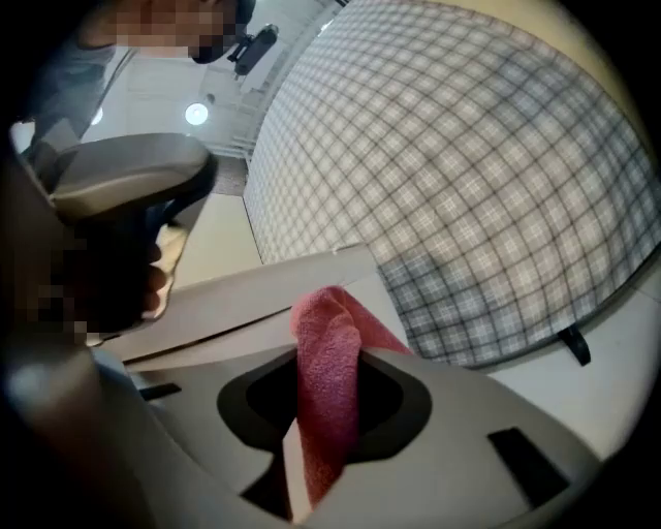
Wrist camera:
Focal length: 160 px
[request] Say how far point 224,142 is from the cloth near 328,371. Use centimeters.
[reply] about 548.7 cm
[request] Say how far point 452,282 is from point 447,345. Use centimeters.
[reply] about 18.2 cm
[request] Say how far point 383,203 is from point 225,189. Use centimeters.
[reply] about 384.5 cm
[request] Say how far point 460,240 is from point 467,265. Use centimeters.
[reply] about 6.1 cm
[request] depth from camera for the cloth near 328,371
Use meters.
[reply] about 0.079 m
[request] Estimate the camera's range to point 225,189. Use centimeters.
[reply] about 291.7 cm
